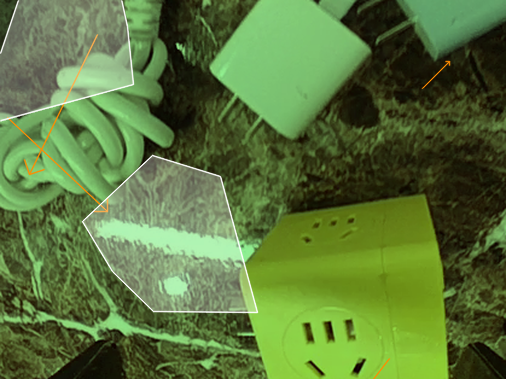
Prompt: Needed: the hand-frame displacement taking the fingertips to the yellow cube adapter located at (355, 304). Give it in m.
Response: Right: 0.019 meters, up: 0.002 meters and forward: 0.022 meters

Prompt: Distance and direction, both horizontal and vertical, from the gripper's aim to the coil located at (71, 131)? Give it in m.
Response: Left: 0.088 meters and up: 0.033 meters

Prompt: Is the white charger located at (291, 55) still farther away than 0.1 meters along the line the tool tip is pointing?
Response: No

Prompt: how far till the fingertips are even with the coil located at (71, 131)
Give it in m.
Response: Approx. 0.079 meters

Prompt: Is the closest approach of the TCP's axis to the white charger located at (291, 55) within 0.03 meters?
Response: No

